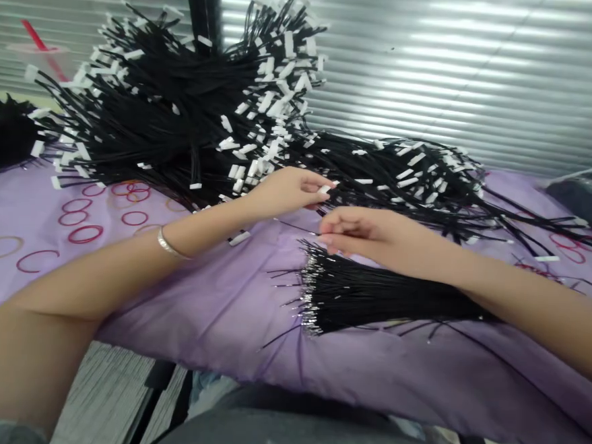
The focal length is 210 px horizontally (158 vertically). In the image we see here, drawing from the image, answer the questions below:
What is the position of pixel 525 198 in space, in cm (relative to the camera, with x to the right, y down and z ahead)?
(45.7, -6.4, 51.2)

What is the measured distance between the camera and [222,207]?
199 mm

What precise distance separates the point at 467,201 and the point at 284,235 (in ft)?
1.177

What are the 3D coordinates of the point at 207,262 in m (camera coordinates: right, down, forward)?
(-0.113, 0.068, 0.255)

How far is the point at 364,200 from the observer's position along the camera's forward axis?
40.5 cm

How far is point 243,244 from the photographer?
0.944 feet

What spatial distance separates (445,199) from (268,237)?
1.189ft

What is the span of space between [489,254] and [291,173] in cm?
35.4

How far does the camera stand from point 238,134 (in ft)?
1.054

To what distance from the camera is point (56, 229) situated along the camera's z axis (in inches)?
9.50

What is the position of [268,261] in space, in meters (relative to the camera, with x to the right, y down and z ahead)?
(-0.038, 0.068, 0.278)

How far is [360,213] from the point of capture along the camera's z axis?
0.200 meters

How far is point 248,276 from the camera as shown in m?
0.255

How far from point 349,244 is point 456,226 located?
0.294m

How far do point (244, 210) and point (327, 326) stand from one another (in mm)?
186

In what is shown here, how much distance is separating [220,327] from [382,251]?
0.614 feet

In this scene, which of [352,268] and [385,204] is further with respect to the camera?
[385,204]

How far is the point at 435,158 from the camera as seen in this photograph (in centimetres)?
45.9

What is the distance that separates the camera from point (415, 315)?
271 mm

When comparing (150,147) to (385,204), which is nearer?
(150,147)
